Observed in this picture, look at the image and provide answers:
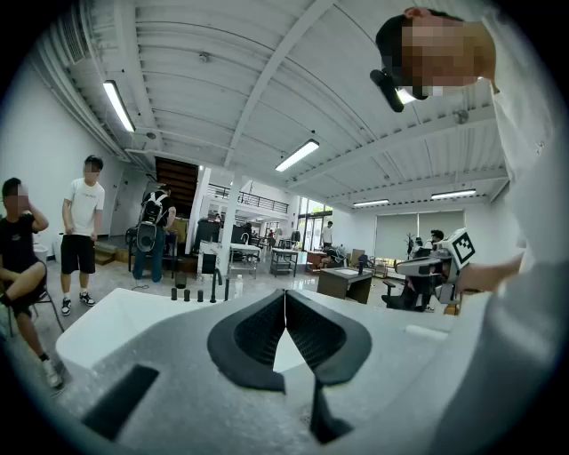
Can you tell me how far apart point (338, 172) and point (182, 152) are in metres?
3.65

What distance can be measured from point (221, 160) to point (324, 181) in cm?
274.6

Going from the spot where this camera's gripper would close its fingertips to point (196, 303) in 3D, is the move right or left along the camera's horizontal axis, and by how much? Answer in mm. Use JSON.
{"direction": "left", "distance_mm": 648}

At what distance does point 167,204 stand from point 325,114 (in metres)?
2.76

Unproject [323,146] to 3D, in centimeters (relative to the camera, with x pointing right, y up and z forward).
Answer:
(71.5, 143.0, 218.0)

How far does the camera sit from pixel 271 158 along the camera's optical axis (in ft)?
9.15

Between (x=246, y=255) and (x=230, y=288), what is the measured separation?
4.672ft

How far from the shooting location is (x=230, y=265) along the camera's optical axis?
2972 millimetres

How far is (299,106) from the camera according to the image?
56.33 inches

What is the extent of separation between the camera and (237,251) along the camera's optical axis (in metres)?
3.34

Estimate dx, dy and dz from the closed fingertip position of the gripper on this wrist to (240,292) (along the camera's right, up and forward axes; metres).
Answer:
(-0.357, -0.498, 0.872)

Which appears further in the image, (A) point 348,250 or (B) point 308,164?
(A) point 348,250

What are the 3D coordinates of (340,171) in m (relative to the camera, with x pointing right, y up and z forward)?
(1.324, 1.265, 2.895)

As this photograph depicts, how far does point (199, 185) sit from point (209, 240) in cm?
135.9

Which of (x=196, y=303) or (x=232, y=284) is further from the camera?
(x=232, y=284)

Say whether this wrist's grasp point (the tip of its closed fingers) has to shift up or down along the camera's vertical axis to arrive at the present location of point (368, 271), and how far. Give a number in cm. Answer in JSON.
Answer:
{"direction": "down", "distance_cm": 68.4}

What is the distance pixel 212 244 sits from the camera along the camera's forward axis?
8.133 feet

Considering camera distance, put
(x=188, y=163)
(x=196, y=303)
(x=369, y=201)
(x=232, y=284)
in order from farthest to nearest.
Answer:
(x=369, y=201), (x=188, y=163), (x=232, y=284), (x=196, y=303)

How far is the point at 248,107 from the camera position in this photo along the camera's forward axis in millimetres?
1369

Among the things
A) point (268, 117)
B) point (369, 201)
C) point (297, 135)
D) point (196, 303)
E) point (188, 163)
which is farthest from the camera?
point (369, 201)

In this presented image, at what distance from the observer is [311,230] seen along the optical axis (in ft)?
16.71

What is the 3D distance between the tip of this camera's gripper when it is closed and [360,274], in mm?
2002

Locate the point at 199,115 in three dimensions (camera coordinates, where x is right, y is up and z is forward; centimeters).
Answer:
(-133.3, 172.3, 155.5)

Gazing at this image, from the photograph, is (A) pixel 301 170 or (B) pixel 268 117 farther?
(A) pixel 301 170

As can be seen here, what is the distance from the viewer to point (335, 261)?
3.82m

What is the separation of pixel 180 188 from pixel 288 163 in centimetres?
311.4

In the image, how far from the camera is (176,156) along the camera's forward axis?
233.0 cm
